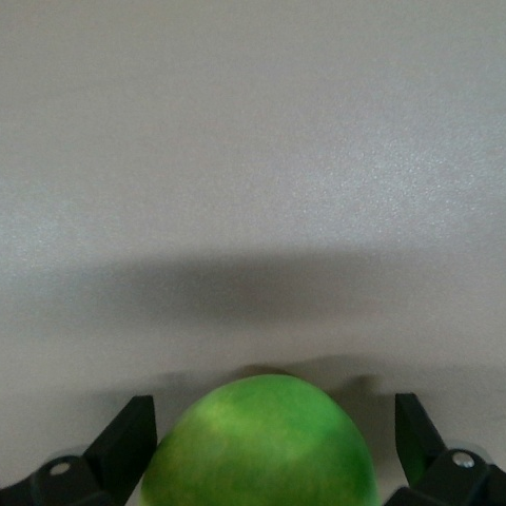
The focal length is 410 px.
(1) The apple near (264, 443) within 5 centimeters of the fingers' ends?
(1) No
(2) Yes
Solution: 2
